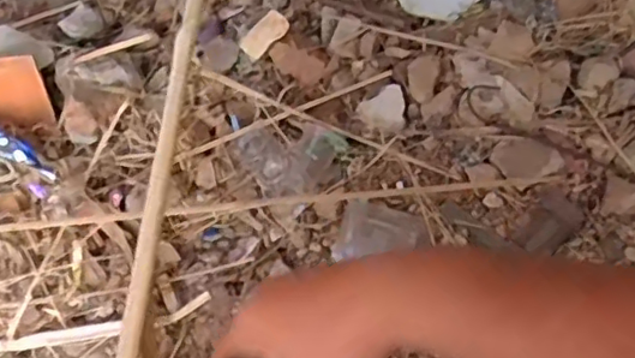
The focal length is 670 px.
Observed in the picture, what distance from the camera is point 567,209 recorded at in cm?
84.6

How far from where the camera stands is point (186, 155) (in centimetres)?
95.4

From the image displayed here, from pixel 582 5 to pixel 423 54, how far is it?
0.903 feet

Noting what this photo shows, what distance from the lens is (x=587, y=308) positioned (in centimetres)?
29.7

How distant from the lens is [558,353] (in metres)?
0.308

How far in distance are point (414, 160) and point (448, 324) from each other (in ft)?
2.042

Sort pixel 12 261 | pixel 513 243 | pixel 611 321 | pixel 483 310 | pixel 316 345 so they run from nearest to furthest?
pixel 611 321 → pixel 483 310 → pixel 316 345 → pixel 513 243 → pixel 12 261

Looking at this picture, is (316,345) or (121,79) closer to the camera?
(316,345)

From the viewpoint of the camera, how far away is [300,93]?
1000mm

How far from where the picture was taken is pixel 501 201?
0.876m

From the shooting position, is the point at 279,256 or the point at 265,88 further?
the point at 265,88

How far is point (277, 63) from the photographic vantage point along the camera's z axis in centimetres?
100.6

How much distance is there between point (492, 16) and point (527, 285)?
0.802 metres

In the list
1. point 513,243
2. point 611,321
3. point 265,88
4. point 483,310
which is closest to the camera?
point 611,321

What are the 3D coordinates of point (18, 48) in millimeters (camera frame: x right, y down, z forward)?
(-428, -188, 999)

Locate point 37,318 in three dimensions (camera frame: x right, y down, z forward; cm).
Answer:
(-35.2, 17.6, 89.2)

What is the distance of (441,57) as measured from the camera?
96.8cm

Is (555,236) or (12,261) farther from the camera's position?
(12,261)

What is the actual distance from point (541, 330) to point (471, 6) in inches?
32.67

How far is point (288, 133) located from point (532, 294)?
69.3 centimetres

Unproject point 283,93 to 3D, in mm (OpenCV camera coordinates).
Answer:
(-49, -126, 992)

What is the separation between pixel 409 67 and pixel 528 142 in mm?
204

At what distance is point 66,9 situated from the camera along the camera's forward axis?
1.133 m
